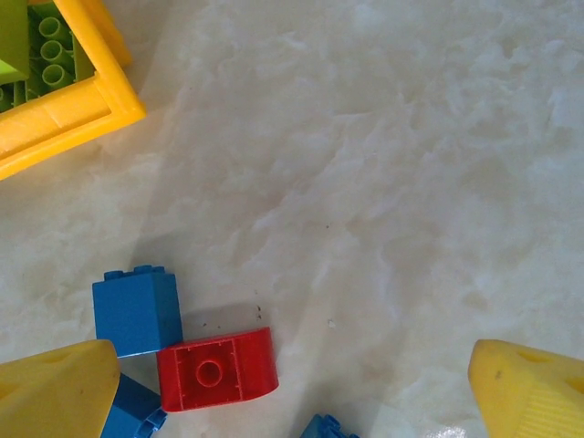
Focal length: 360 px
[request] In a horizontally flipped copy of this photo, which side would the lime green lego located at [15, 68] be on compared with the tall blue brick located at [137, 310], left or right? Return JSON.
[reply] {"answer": "right"}
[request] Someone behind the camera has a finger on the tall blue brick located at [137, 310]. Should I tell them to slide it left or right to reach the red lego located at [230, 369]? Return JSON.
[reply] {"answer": "right"}
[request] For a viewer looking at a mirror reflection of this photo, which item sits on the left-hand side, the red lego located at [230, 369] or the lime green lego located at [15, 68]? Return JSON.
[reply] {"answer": "the red lego"}
